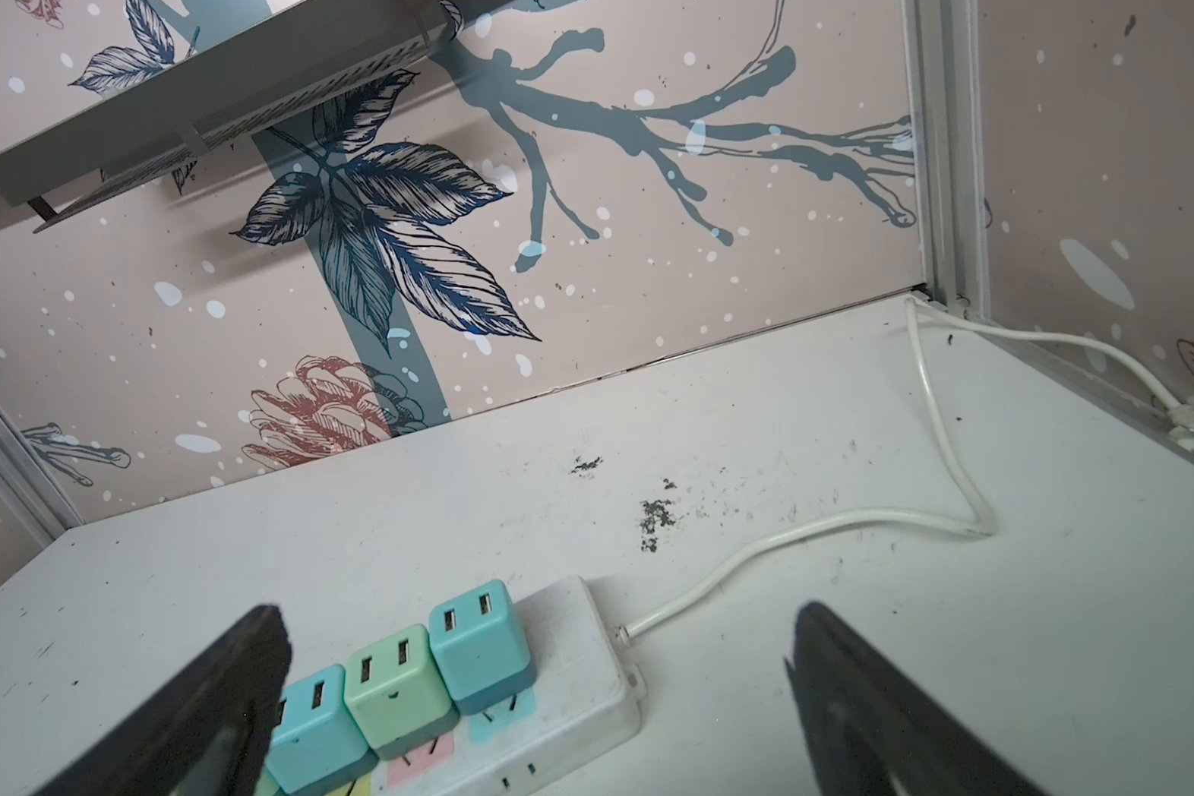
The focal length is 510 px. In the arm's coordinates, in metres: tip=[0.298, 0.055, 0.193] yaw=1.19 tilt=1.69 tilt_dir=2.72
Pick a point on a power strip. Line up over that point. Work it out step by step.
Power strip: at (570, 668)
Where the gripper would land: below the picture
Gap right in the picture ≈ -0.031 m
Gap up in the picture ≈ 0.119 m
Picture right, in the arm's axes = (cos(yaw), sin(yaw)) = (cos(1.19), sin(1.19)) = (0.372, 0.928)
Picture up, in the arm's axes = (-sin(yaw), cos(yaw)) = (-0.928, 0.372)
Move = gap right · picture right + gap up · picture up = -0.031 · (0.372, 0.928) + 0.119 · (-0.928, 0.372) = (-0.122, 0.015) m
New position = tip + move = (0.298, 0.055) + (-0.122, 0.015) = (0.176, 0.070) m
Length of the move = √((-0.122)² + 0.015²) = 0.123 m
Lined up to begin with (within 0.02 m)? 0.123 ≥ 0.02, so no
